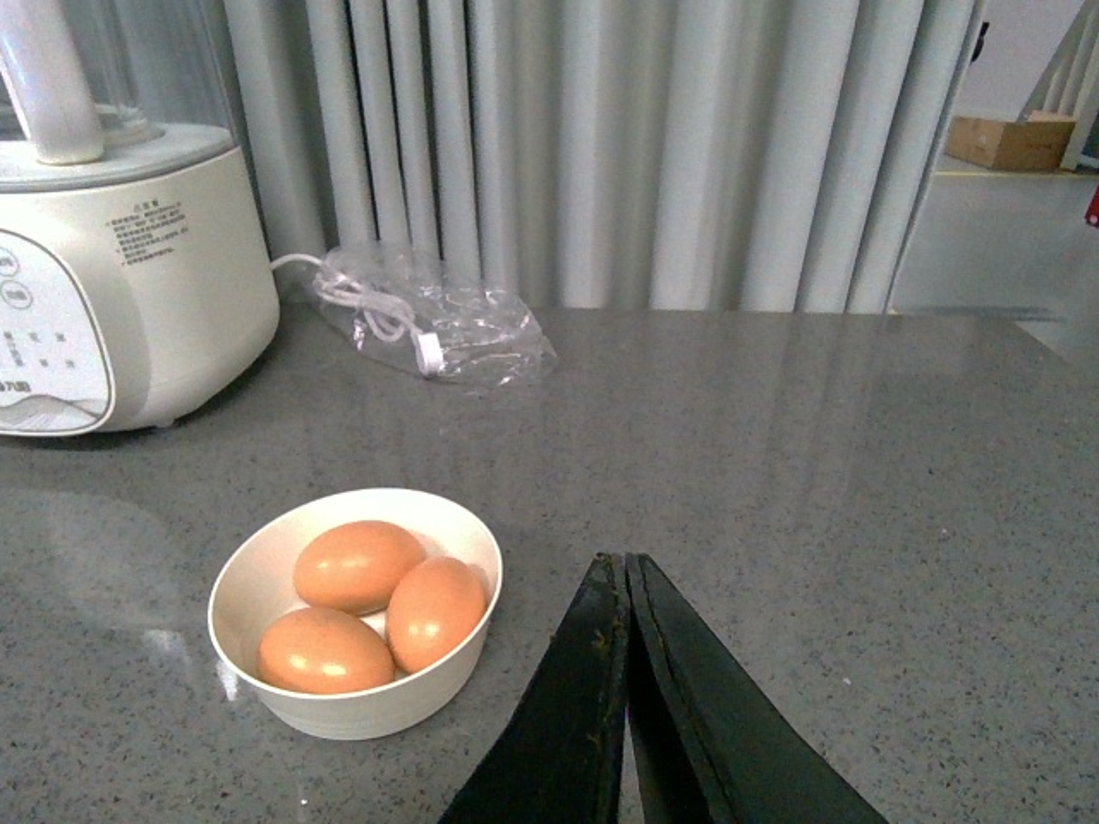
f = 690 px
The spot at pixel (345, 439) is 0.0 cm above the work surface.
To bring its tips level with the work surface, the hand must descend 17.8 cm.
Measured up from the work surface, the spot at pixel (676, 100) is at 18.9 cm.
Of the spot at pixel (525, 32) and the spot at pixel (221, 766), the spot at pixel (525, 32) is higher.
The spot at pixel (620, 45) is 23.2 cm above the work surface.
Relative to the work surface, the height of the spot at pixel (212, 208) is 14.1 cm.
